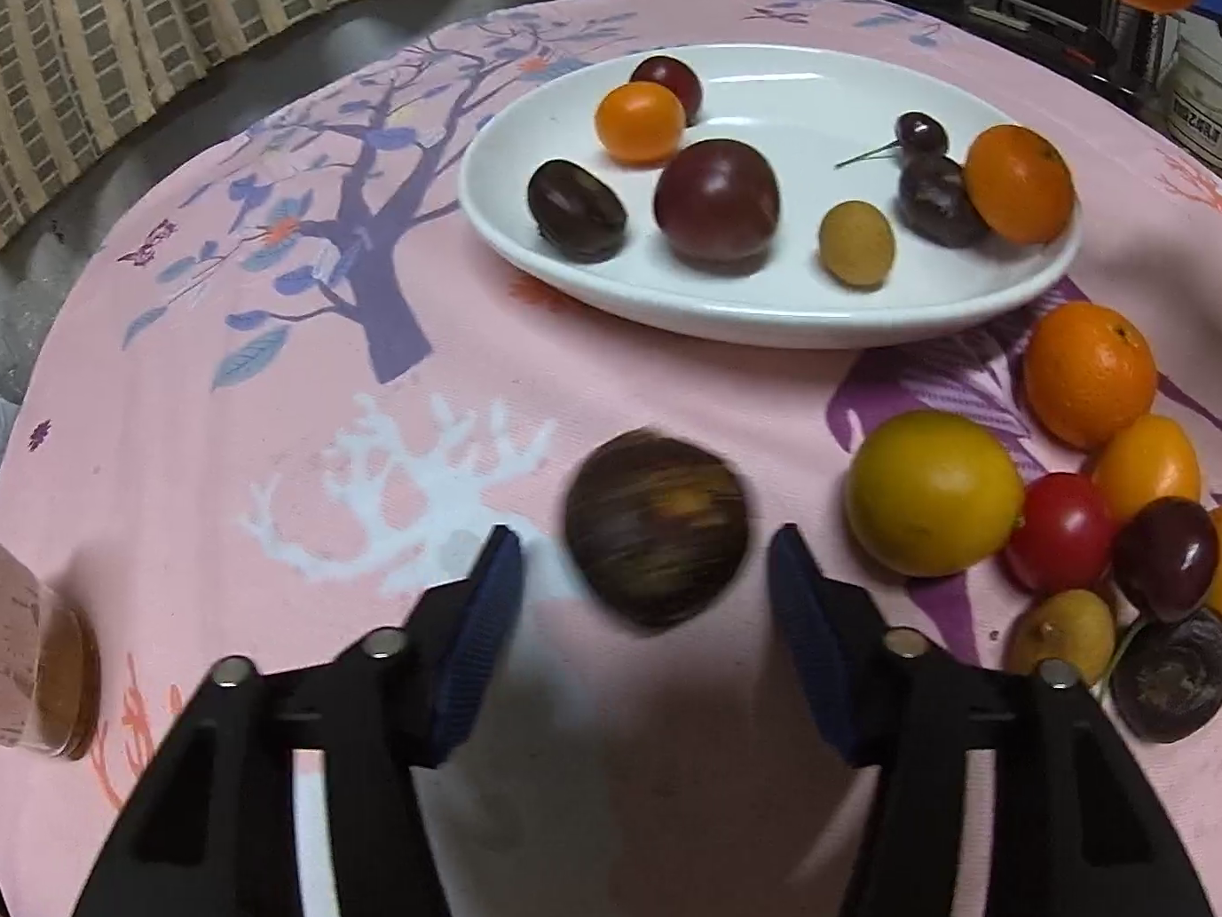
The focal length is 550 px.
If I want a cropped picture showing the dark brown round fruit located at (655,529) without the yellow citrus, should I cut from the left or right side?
right

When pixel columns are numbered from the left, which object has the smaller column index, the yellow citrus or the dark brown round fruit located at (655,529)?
the dark brown round fruit

